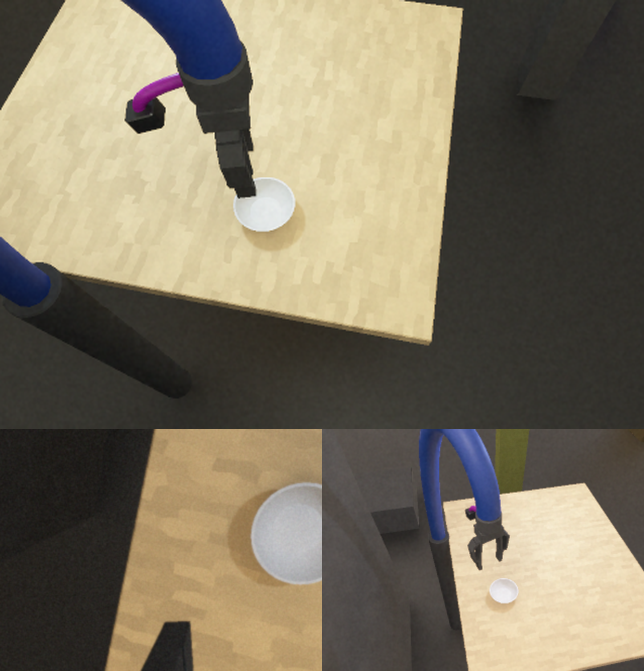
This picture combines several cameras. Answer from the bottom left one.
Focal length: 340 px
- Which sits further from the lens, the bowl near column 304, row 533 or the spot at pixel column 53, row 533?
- The spot at pixel column 53, row 533, by depth.
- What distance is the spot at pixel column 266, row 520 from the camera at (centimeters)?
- It's about 32.8 cm away.
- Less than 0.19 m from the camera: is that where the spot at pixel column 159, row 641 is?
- yes
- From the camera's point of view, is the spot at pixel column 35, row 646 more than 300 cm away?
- no
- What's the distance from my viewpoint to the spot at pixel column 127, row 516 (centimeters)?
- About 128.2 cm.
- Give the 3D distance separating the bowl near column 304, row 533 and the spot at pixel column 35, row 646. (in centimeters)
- approx 141.6 cm
